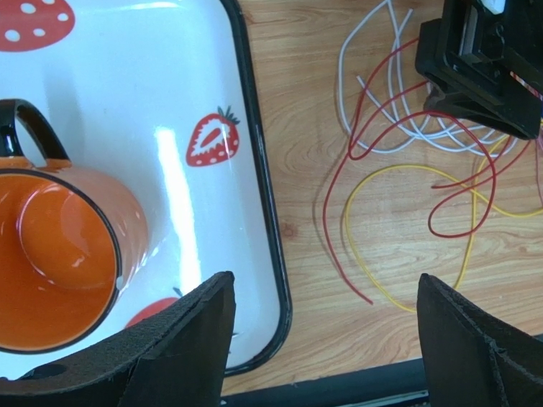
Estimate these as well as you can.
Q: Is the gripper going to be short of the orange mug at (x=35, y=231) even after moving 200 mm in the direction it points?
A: No.
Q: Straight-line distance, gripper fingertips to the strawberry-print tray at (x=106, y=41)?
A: About 232 mm.
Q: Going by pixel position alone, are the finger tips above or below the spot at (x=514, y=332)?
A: Above.
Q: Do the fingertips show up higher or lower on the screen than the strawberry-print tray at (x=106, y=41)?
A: Lower.
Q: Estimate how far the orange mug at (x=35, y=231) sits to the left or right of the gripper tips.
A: Left by 181 mm.
